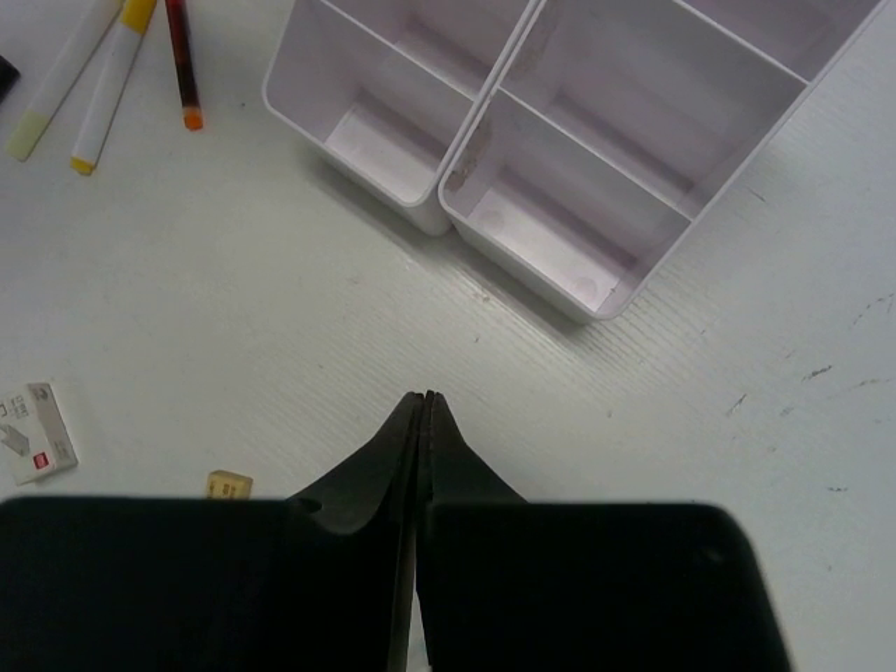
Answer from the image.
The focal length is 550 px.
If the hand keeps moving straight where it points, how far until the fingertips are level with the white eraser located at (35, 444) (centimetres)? 7.5
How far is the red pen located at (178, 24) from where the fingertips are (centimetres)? 31.8
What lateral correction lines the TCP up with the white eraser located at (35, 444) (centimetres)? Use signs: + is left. +24.1
